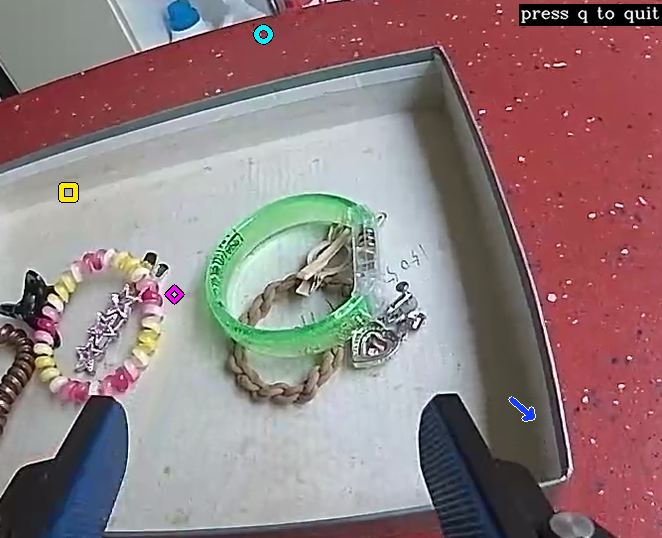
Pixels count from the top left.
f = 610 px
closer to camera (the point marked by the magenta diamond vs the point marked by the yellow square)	The point marked by the magenta diamond.
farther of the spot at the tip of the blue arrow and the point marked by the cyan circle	The point marked by the cyan circle.
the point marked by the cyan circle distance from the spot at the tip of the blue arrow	312 mm.
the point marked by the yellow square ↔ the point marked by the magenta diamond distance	117 mm.
